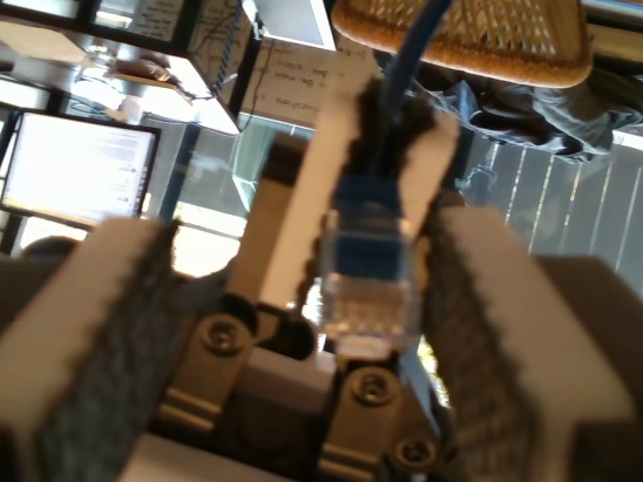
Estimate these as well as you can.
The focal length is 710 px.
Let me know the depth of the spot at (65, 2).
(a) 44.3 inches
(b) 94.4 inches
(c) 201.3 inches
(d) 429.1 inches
(b)
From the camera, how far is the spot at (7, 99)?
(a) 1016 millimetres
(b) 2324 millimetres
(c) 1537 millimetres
(b)
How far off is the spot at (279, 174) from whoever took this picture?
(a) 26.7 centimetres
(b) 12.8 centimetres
(b)
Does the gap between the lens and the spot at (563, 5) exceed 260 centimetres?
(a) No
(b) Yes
(a)
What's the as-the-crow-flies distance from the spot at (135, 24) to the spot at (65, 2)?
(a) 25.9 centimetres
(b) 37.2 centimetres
(a)
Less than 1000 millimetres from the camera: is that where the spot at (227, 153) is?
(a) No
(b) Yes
(a)
